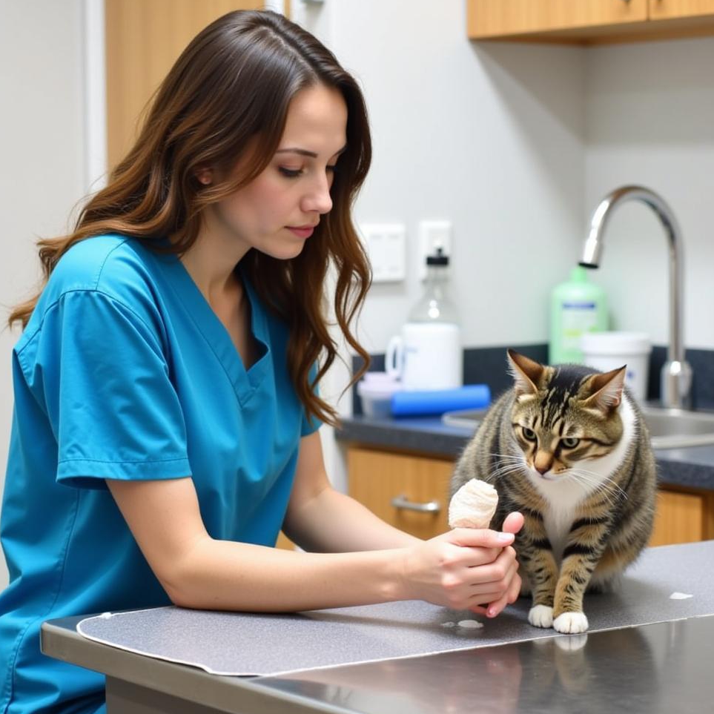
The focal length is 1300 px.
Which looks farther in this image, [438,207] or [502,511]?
[438,207]

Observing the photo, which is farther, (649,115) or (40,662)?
(649,115)

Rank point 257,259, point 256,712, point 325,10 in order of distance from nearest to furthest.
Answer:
point 256,712, point 257,259, point 325,10

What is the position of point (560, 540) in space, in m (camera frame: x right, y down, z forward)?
(0.20, 0.18, 1.30)

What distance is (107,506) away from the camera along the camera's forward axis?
1.38 meters

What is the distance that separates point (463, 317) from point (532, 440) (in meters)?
1.61

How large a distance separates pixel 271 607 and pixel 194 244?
43 cm

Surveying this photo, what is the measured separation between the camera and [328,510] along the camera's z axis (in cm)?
166

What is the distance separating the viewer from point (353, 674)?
1.06 metres

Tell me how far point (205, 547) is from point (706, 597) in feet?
1.72

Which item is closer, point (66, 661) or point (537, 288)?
point (66, 661)

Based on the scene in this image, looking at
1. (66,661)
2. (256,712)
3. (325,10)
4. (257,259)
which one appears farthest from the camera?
(325,10)

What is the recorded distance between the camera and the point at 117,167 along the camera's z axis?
1528mm

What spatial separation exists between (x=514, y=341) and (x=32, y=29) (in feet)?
4.42

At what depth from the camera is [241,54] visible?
1418 millimetres

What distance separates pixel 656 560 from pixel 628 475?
0.28m

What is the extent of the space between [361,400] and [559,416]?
143 cm

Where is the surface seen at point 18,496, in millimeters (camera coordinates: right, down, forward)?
(-374, 154, 1432)

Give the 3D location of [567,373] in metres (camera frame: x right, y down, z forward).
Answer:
(0.21, 0.02, 1.28)

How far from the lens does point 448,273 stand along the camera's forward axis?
282 centimetres

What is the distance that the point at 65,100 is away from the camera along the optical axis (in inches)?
124

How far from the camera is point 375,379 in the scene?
2661 mm

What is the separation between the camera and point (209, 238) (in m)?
1.49
